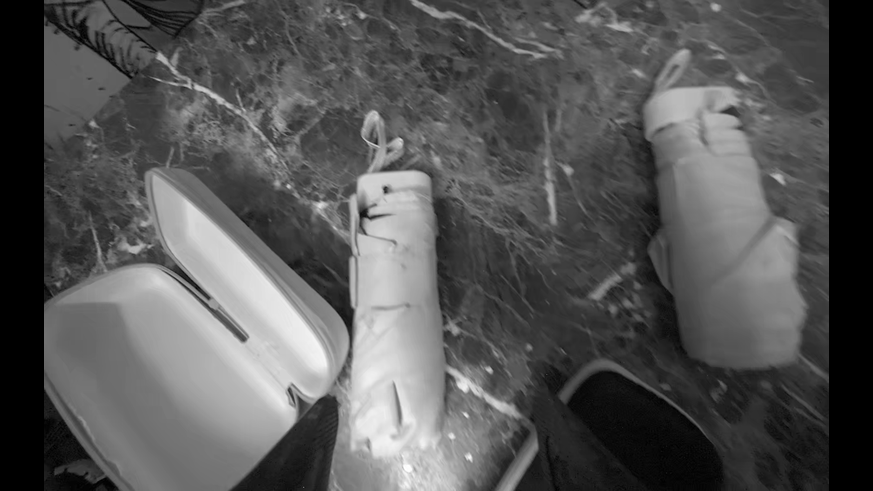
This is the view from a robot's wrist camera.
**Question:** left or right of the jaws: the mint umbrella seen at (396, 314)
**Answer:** left

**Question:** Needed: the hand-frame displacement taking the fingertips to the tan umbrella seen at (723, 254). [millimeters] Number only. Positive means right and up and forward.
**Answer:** +161, +19, +76

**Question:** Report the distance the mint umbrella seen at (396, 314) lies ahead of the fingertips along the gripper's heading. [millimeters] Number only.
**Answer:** 68

